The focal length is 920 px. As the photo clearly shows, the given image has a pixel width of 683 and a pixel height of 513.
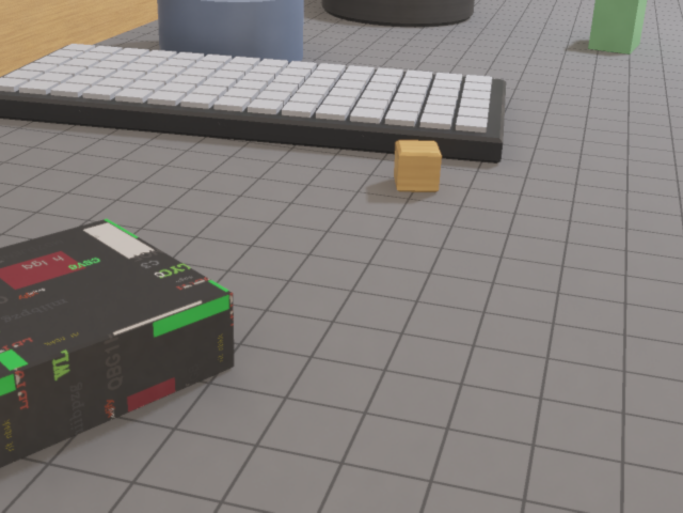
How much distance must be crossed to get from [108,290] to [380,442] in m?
0.095

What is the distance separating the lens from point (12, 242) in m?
0.377

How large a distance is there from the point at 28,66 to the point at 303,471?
15.85 inches

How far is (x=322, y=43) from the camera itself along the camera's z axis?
28.86 inches

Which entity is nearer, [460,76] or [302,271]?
[302,271]

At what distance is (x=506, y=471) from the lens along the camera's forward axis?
0.828 ft

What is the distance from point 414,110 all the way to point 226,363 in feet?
0.842

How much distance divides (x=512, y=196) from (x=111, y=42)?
0.395 meters

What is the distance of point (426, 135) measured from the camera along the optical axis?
0.484 metres

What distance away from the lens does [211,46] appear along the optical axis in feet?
2.065

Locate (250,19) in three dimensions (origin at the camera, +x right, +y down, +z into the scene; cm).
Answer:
(-6.2, -16.0, 62.4)

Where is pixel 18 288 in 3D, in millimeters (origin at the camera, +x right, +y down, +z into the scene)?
(-98, 10, 281)

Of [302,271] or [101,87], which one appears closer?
[302,271]

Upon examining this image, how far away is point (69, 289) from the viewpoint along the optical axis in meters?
0.281

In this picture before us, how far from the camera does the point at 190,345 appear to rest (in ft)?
0.916

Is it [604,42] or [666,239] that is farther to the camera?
[604,42]

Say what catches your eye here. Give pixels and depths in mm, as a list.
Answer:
- cube (417, 166): 436 mm
- keyboard (252, 100): 525 mm
- box (53, 342): 253 mm

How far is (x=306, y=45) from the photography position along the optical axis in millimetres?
724
